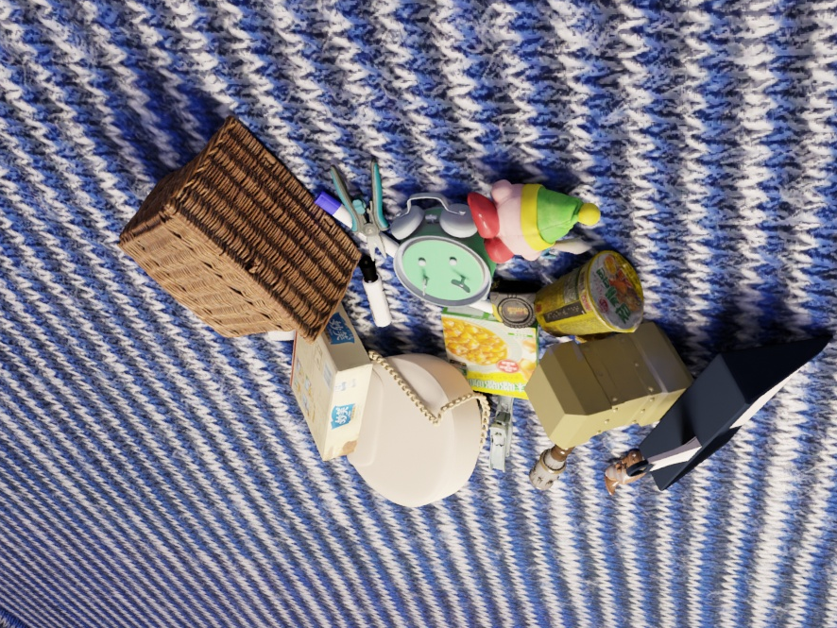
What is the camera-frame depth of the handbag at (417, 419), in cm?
124.8
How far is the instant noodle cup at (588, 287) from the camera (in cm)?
105.1
